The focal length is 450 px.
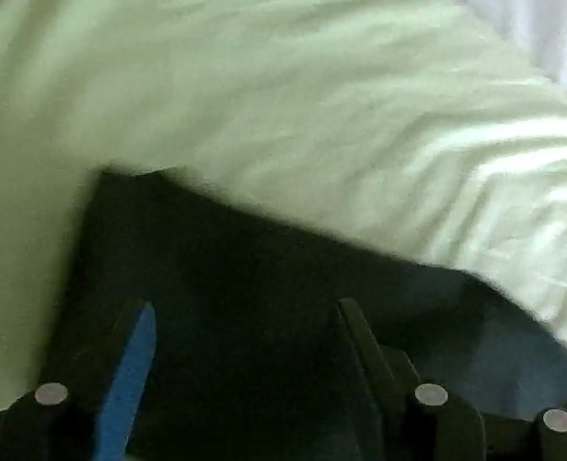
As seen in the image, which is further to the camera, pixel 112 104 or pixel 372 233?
pixel 372 233

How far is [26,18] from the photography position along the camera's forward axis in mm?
215

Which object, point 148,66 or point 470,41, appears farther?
point 470,41

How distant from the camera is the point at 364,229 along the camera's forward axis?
0.295 m

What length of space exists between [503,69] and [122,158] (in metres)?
0.362

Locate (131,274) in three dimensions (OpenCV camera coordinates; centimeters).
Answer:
(-7.4, 2.3, 21.1)

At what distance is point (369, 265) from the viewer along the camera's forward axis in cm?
27.6

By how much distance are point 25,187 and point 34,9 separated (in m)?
0.118

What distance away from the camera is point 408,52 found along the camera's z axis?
0.361m

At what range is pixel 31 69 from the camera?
0.209m

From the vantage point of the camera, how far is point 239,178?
25.5 centimetres

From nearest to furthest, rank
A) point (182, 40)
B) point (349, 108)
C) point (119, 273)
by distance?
point (119, 273) → point (182, 40) → point (349, 108)

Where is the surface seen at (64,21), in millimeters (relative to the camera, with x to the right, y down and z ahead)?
(-130, -124, 222)

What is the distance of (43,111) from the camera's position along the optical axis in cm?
20.8

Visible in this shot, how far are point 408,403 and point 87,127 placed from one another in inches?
8.22

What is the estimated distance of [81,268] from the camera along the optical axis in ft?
0.668

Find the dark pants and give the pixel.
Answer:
[286, 286]
